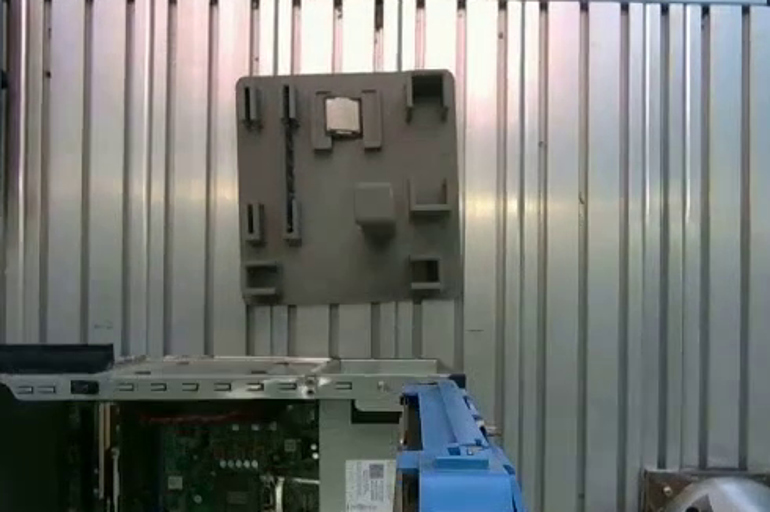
### Can I get the width of the grey parts tray? Give it in inches. Digits only.
8.1

